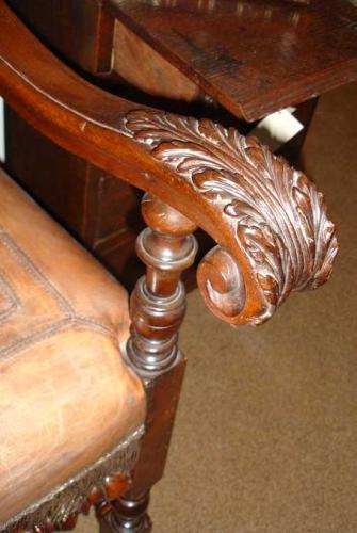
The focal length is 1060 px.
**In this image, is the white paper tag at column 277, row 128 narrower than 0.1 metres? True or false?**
True

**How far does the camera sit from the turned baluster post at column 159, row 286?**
92.9 centimetres

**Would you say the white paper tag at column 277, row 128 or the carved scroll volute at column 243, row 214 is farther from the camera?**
The white paper tag

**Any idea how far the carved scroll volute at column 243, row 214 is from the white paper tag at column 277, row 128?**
54.5 centimetres

